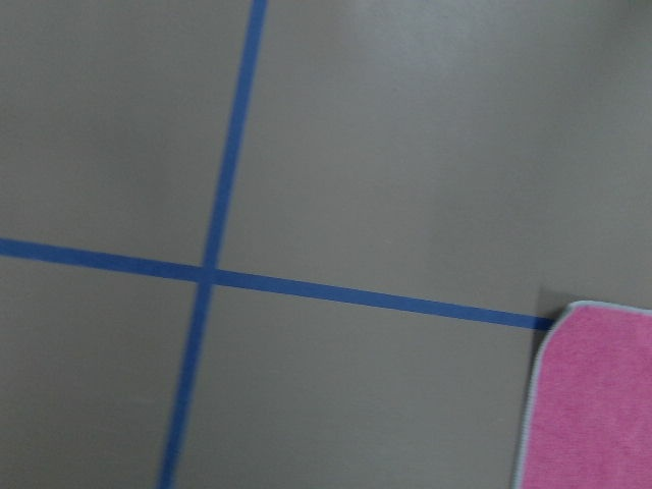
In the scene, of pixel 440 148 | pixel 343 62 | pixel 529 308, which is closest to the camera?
pixel 343 62

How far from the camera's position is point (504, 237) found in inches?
14.39

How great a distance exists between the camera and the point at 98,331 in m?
0.283

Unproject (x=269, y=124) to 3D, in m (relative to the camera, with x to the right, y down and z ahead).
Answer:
(-0.037, -0.080, 0.312)

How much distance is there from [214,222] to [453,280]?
17.9cm

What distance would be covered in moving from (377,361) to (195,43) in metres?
0.244

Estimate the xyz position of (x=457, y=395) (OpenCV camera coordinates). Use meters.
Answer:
(0.099, 0.112, 0.355)

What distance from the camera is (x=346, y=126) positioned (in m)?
0.328

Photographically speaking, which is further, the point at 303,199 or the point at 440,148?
the point at 440,148

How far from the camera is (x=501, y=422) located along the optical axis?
1.203 ft

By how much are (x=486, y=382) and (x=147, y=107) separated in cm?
30.9

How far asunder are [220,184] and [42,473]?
0.657 feet

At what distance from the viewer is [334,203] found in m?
0.326

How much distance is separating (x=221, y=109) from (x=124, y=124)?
5.9cm

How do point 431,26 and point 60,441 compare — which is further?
point 431,26

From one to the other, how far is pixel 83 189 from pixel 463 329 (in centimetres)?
27.6

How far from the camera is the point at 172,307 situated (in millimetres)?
295

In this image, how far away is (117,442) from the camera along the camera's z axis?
287mm

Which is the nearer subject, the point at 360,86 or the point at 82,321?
the point at 82,321

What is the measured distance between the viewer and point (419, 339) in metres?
0.345

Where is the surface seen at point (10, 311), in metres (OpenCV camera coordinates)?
(-0.181, 0.037, 0.270)

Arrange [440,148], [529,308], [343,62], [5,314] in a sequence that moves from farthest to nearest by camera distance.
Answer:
[529,308]
[440,148]
[343,62]
[5,314]

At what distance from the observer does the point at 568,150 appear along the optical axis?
0.382 metres
